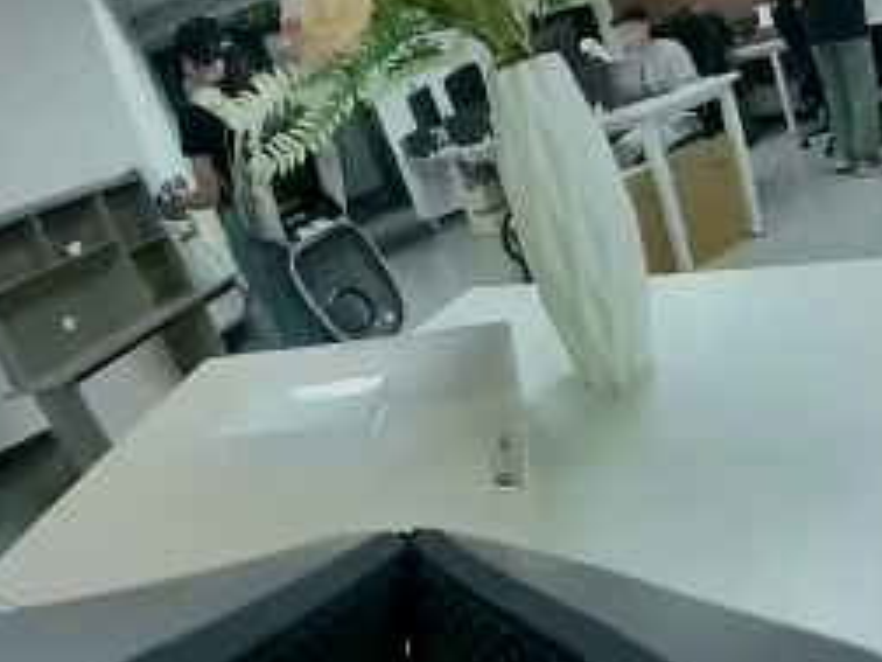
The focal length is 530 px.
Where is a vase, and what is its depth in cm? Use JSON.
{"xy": [572, 229], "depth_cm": 29.2}
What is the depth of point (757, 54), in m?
3.447
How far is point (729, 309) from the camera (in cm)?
35.3
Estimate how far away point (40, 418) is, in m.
2.240
